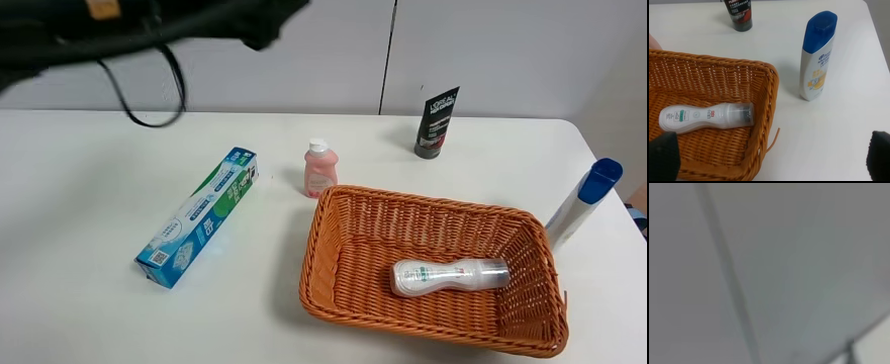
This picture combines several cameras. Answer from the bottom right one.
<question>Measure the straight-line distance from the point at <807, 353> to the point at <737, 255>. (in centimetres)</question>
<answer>26.6 cm</answer>
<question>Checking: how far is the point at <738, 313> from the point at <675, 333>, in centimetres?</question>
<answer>9.4 cm</answer>
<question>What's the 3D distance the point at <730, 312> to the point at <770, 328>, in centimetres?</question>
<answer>9.1 cm</answer>
